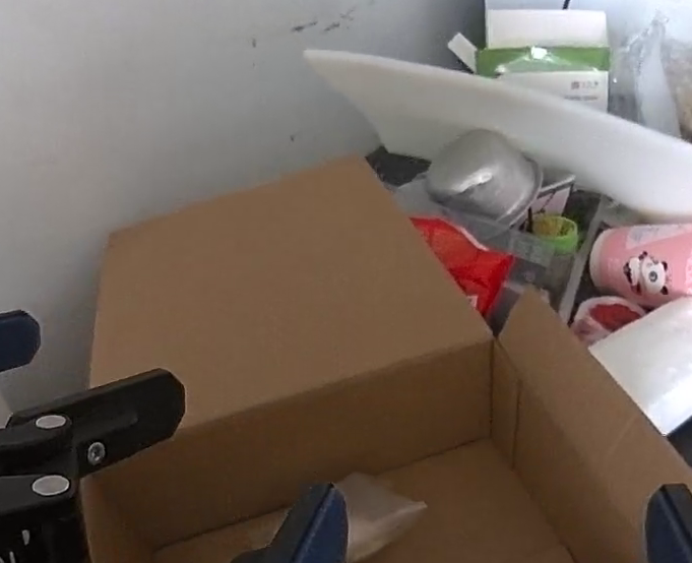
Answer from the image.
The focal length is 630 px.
Looking through the camera, the spot at x=615, y=450 is about 24.3 cm away.
The Euclidean distance from the spot at x=615, y=450 to the spot at x=550, y=261 measures 22.8 cm.
From the camera, the spot at x=550, y=261 is more distant than the spot at x=452, y=374 by 11.1 cm.
The distance from the camera to the spot at x=651, y=358 comes out to 35.6 cm.
